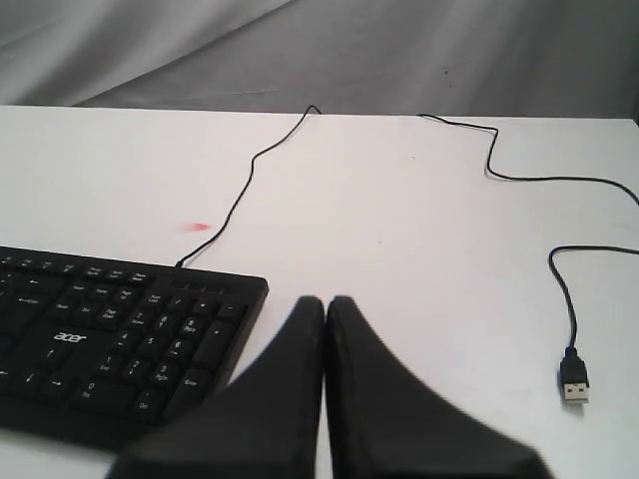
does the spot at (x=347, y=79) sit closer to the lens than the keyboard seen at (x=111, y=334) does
Nope
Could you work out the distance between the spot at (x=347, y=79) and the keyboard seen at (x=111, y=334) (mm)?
Somewhere around 1009 mm.
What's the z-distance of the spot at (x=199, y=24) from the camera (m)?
The camera is 1.172 m from the spot at (x=199, y=24).
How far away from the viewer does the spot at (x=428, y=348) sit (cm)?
34.4 cm from the camera.
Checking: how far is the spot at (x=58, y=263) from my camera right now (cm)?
About 39.2 cm from the camera.
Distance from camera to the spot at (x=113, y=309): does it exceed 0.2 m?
Yep
